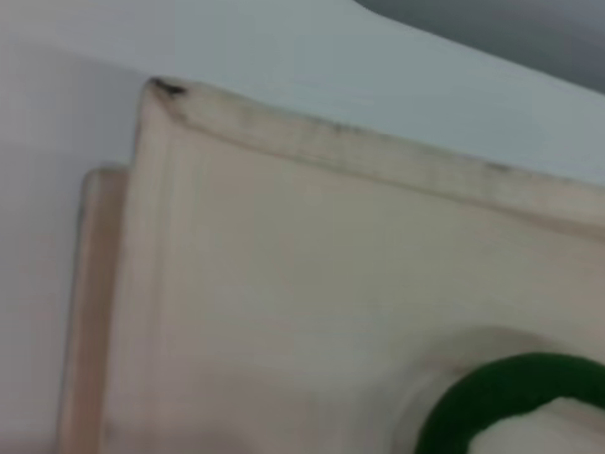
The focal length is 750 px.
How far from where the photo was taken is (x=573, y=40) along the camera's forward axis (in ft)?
1.484

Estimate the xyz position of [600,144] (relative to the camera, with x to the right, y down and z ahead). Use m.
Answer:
(0.161, -0.045, 0.416)

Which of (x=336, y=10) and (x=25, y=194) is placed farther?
(x=336, y=10)

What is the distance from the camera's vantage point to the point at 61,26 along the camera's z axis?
0.288 metres

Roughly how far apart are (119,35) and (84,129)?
0.149ft

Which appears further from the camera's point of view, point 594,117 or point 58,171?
point 594,117

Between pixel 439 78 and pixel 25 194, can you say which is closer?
pixel 25 194

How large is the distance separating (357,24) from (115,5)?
0.117 m

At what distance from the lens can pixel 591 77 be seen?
1.583ft

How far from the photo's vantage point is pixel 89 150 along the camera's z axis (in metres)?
0.274

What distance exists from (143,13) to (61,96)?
51 millimetres

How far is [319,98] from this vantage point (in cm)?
33.3

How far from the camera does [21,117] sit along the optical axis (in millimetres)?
271

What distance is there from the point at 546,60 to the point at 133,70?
27.9 cm

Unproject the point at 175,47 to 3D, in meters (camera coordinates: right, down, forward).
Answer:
(-0.052, -0.074, 0.308)

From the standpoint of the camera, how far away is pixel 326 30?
1.148 ft

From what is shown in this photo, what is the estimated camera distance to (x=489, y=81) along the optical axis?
391 millimetres

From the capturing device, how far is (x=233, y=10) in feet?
1.074

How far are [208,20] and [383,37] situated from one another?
0.298 feet

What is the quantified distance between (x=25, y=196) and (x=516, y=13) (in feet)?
0.981

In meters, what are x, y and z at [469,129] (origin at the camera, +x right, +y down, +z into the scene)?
(0.081, -0.048, 0.371)
